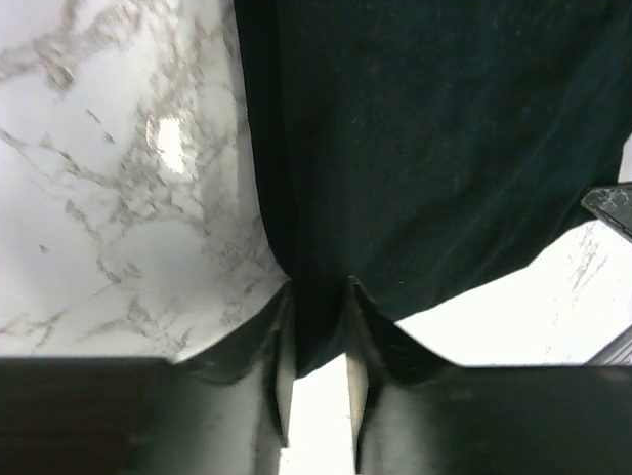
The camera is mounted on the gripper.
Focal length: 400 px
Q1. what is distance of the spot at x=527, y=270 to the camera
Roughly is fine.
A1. Looking through the camera, the spot at x=527, y=270 is about 28 cm away.

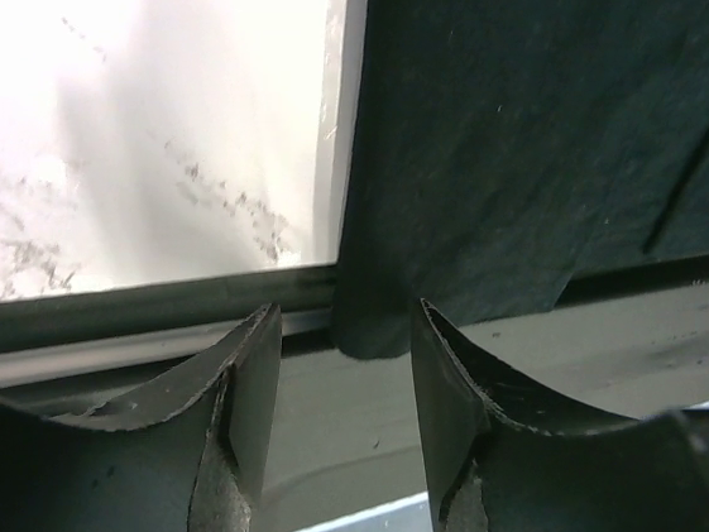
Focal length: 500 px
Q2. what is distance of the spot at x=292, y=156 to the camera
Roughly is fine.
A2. Looking through the camera, the spot at x=292, y=156 is about 12 cm away.

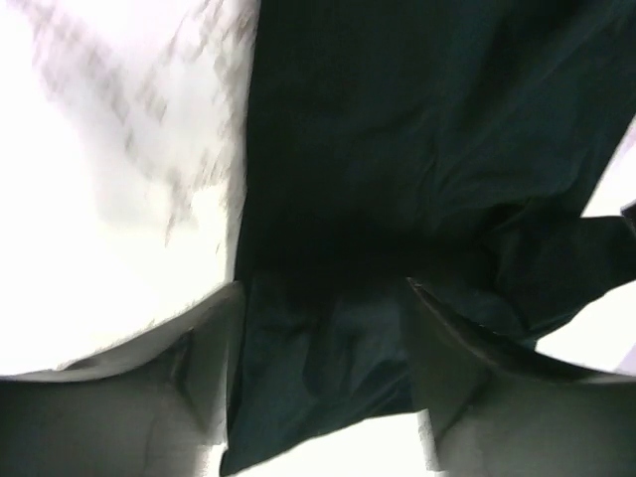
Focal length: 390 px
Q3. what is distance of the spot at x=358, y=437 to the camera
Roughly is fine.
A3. Looking through the camera, the spot at x=358, y=437 is about 32 cm away.

